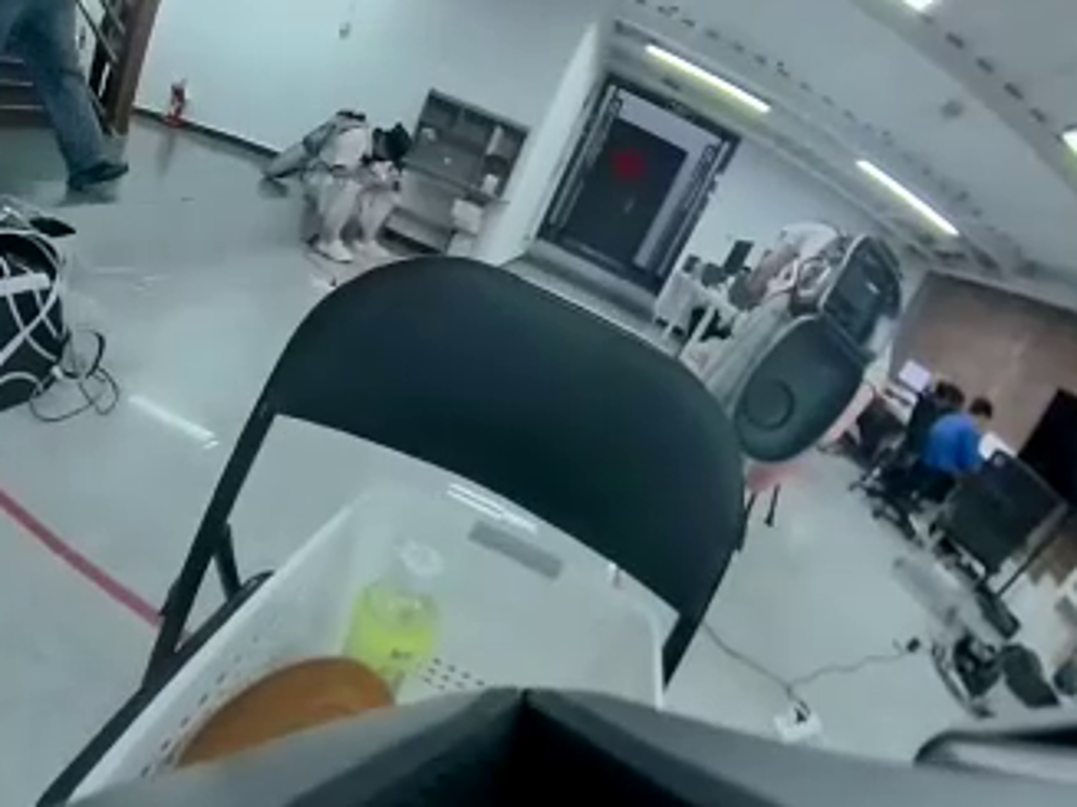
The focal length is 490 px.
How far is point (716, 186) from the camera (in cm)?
487.0
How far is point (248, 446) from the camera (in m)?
0.408
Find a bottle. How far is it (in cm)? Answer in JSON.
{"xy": [400, 611], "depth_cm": 32.0}
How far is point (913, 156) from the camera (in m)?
3.444
